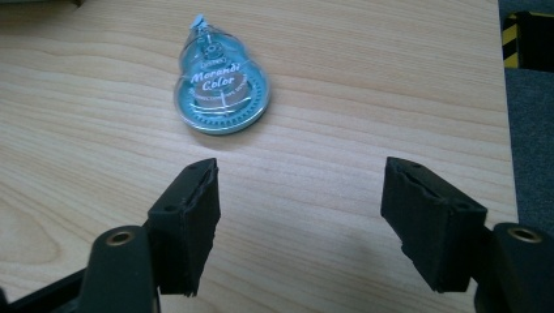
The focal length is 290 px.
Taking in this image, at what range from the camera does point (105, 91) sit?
0.173m

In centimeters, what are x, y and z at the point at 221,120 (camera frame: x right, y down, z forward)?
(-2.8, -1.8, 14.4)

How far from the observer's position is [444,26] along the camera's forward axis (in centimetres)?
18.6

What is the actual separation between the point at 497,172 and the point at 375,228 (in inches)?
2.58

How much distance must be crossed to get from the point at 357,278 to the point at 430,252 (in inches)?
1.84

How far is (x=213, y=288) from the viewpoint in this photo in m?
0.113

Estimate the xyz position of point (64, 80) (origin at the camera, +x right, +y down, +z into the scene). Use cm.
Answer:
(-13.6, -4.9, 18.1)

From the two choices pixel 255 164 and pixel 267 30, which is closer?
pixel 255 164

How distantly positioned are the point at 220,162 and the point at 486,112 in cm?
14.2

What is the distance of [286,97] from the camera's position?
0.533ft

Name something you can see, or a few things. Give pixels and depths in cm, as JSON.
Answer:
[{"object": "teal correction-tape dispenser", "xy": [221, 91], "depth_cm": 14.6}]

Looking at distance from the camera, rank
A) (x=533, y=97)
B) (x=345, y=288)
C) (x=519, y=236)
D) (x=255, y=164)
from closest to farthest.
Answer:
(x=519, y=236) < (x=345, y=288) < (x=255, y=164) < (x=533, y=97)

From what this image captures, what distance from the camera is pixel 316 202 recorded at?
5.08 inches

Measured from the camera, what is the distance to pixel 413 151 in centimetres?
13.9

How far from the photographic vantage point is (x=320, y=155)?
14.1 cm

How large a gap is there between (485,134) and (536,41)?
1.459 meters

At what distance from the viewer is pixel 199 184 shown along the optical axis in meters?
0.080

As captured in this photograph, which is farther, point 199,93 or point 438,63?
point 438,63
